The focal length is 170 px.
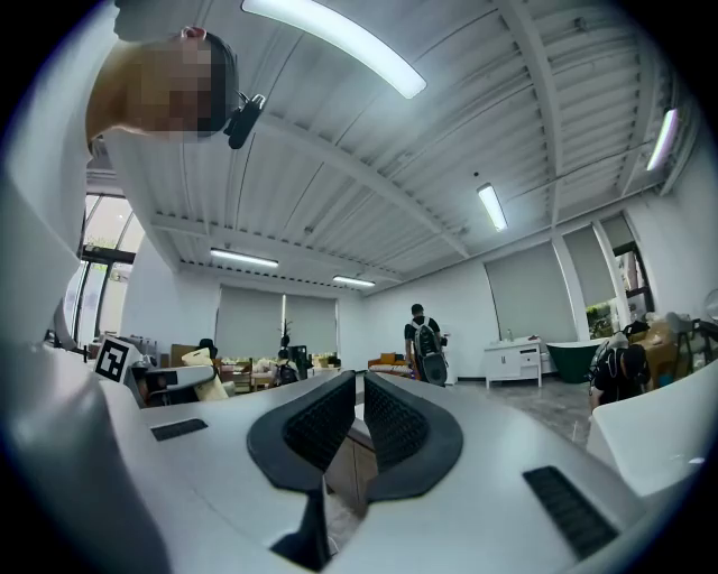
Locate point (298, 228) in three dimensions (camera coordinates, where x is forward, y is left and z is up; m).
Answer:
(2.478, 0.967, 0.905)

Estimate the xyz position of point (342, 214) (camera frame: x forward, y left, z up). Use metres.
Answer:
(2.287, 0.260, 1.013)

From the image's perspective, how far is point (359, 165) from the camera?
1.485 metres

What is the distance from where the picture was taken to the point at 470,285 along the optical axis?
11.234 feet

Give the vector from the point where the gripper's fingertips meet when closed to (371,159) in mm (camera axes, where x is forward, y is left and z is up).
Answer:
(1405, -118, 1358)

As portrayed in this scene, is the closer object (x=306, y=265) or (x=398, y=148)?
(x=398, y=148)

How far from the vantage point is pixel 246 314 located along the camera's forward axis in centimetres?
376.0

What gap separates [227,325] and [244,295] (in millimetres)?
862

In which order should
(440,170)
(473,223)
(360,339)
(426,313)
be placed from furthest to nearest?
(360,339) > (426,313) > (473,223) > (440,170)

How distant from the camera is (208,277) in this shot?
3292 millimetres

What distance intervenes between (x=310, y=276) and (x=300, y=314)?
3.802 feet

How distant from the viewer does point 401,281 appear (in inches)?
183.09

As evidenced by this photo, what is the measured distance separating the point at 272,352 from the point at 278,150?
428.4cm

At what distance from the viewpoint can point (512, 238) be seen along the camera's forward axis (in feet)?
8.694

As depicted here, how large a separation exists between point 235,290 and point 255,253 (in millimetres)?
1468

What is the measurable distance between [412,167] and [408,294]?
3.495 metres

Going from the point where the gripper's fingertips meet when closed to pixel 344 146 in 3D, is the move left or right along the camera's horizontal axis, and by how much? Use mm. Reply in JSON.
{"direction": "left", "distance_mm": 147}

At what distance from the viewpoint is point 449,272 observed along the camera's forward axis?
385.7cm

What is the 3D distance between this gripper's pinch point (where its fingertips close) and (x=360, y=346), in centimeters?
557.3

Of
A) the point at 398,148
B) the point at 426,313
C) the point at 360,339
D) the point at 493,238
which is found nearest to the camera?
the point at 398,148

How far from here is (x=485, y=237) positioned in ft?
9.592

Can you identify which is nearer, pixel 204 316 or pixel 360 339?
pixel 204 316

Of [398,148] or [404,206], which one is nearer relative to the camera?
[398,148]

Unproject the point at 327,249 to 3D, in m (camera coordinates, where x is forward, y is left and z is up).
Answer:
(3.155, 0.649, 0.701)

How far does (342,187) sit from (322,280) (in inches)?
126.29

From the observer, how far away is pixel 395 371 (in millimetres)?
3837

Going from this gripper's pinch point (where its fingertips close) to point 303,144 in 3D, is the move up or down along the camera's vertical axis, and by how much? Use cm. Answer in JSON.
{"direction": "up", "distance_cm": 123.4}
